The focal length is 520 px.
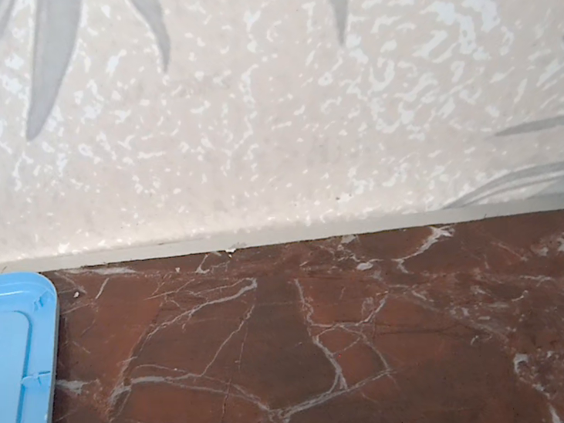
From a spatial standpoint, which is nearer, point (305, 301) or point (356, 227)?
point (305, 301)

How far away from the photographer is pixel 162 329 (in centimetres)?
35.3

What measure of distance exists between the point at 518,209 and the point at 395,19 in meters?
0.178

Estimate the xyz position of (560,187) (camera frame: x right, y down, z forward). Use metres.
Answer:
(0.234, -0.015, 0.505)

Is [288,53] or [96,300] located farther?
[288,53]

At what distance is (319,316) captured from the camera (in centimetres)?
36.7

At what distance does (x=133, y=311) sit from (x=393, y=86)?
0.824ft

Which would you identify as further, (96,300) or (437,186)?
(437,186)

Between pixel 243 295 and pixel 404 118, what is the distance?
0.184 metres

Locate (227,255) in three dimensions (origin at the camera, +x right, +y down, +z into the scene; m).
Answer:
(-0.046, 0.034, 0.412)

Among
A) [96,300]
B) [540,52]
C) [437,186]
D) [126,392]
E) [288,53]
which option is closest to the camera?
[126,392]

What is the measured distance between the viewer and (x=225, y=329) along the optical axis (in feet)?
1.163

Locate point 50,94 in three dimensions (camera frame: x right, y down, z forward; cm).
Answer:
(-17.0, -8.0, 37.2)

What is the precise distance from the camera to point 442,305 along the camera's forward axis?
1.236 ft

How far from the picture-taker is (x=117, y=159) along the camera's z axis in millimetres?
408

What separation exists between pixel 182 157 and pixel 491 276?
243 millimetres

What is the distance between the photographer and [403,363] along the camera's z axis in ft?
1.110

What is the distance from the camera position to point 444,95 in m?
0.439

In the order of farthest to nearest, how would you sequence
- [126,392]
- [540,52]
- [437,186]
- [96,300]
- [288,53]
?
1. [437,186]
2. [540,52]
3. [288,53]
4. [96,300]
5. [126,392]

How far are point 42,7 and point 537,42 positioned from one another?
1.145 ft

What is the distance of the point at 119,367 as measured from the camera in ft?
1.071

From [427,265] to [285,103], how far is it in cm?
15.4

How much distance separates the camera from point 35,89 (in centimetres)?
36.8
